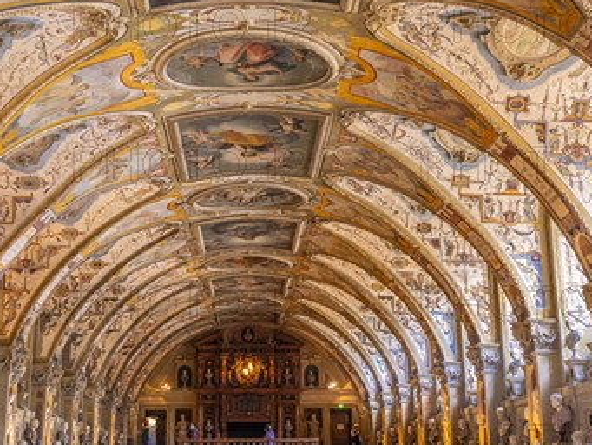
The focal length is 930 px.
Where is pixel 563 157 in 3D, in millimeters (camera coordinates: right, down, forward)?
(4208, -1029, 14987)

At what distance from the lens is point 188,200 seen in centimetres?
2319

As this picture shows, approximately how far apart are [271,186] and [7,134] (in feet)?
27.8

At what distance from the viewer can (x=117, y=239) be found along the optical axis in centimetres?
2406

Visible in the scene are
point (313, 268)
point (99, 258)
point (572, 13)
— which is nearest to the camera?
point (572, 13)

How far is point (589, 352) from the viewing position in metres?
17.7

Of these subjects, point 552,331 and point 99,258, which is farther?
point 99,258

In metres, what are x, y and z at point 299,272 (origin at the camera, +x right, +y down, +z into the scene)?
(0.11, 1.74, 32.89)

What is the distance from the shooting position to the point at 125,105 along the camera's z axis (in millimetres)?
16241

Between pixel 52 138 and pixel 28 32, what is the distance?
14.2 feet

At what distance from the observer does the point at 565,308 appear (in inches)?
729

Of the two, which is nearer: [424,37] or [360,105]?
[424,37]

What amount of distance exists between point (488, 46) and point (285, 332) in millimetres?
37399

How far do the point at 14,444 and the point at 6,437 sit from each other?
137 centimetres

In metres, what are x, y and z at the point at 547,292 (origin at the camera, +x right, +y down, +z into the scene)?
(4.98, 1.39, 18.86)

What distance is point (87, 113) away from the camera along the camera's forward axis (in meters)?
16.0

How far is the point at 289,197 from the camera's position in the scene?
23726mm

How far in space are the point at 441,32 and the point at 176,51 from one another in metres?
4.09

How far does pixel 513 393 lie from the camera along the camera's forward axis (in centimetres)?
2142

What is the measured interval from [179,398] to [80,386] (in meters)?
19.7

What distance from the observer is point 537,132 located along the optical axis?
15.0 metres

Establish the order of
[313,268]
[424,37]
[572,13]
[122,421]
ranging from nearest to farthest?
1. [572,13]
2. [424,37]
3. [313,268]
4. [122,421]

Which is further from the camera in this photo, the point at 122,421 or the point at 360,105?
the point at 122,421
